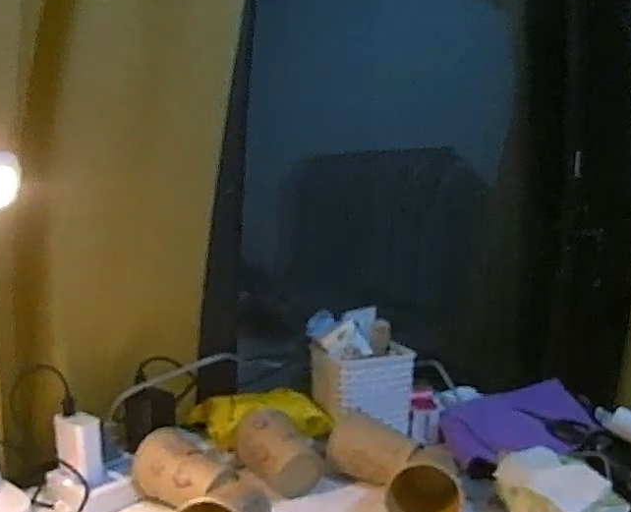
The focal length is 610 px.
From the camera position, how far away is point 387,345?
705 millimetres

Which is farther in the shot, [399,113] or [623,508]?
[399,113]

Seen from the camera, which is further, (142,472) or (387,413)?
(387,413)

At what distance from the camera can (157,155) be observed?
1.674 feet

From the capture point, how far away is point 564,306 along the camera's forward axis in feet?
3.116

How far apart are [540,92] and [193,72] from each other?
22.75 inches

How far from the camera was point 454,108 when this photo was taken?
789mm

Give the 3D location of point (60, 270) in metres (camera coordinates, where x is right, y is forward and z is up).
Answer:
(-0.217, 0.485, -0.005)

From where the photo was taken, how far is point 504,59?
2.704ft

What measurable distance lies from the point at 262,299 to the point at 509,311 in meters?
0.416

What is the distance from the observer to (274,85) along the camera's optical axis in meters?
0.655

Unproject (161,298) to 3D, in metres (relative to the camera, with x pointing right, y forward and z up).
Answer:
(-0.144, 0.555, -0.037)

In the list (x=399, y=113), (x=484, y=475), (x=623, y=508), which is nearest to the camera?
(x=623, y=508)

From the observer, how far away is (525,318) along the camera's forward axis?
0.914m

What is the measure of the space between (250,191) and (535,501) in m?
0.430

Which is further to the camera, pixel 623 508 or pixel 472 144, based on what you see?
pixel 472 144

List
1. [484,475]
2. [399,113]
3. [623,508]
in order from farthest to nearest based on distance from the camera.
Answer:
[399,113] > [484,475] > [623,508]

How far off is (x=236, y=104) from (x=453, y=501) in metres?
0.430

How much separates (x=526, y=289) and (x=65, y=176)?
0.698 meters

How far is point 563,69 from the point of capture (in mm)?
877

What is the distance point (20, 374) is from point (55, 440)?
0.238 feet

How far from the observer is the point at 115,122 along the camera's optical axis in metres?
0.484

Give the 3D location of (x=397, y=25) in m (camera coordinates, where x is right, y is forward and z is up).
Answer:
(0.100, 0.724, 0.298)
